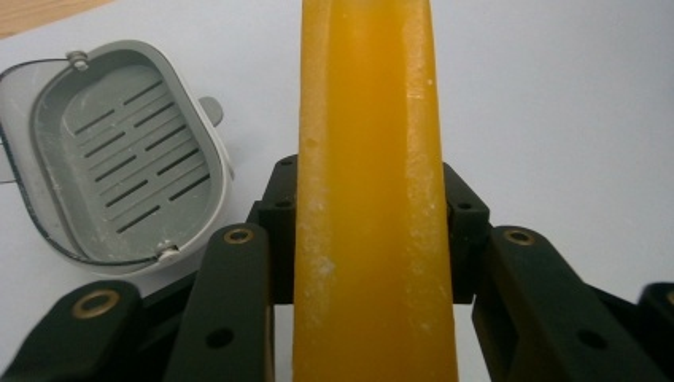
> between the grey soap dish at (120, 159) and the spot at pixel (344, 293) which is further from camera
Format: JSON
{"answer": "grey soap dish at (120, 159)"}
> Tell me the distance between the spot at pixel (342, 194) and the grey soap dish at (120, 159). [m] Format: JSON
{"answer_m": 0.165}
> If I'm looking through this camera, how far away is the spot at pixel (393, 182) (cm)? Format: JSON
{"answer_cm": 7.6}
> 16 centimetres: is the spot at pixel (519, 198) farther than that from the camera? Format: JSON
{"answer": true}
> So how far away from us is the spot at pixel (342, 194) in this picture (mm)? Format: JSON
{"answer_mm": 76}
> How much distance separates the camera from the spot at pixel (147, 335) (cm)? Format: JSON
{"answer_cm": 6.4}
